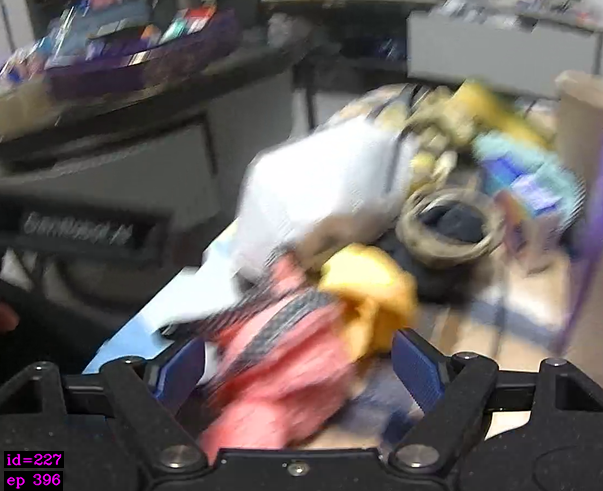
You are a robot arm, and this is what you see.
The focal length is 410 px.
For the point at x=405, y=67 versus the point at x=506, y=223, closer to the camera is the point at x=506, y=223.
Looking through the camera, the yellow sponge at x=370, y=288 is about 8 in away.
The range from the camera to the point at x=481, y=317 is 9 in.
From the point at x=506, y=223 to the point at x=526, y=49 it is 43 in.
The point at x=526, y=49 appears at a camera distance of 39 in.
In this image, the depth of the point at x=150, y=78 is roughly 18 in.
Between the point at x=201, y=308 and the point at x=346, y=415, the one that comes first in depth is the point at x=346, y=415.
